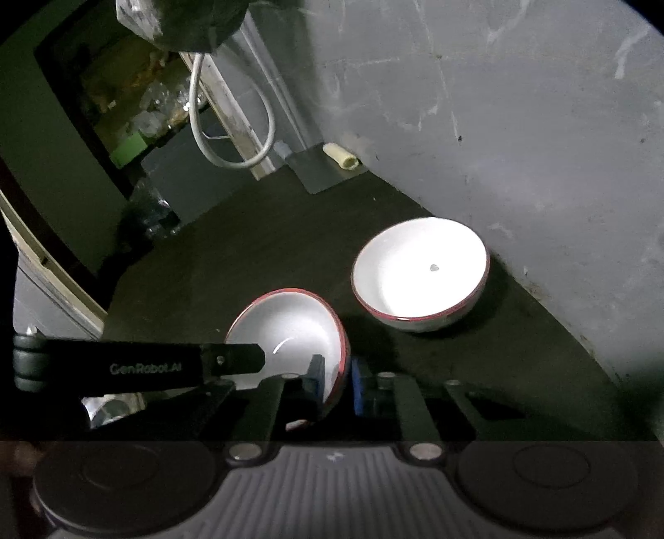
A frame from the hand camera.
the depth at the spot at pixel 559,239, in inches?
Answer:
5.2 inches.
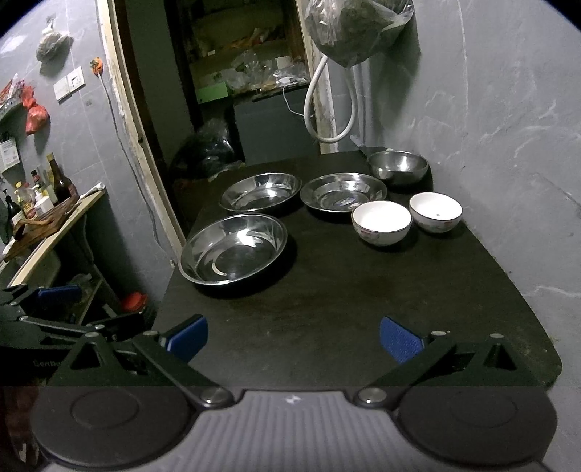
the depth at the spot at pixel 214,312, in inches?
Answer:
12.9 inches.
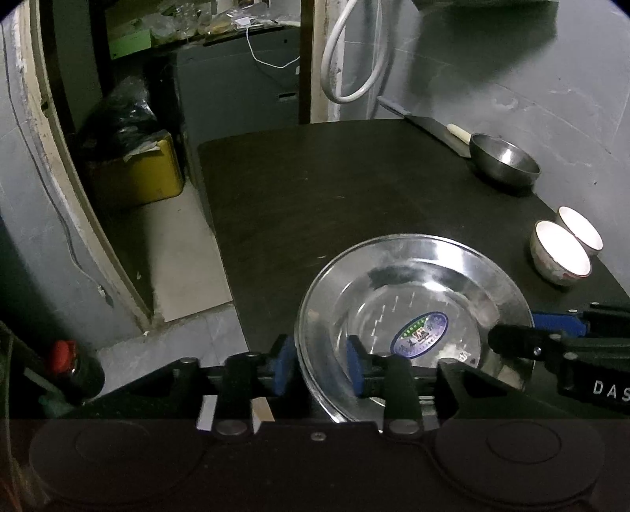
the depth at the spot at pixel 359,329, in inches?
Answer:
7.7 inches.
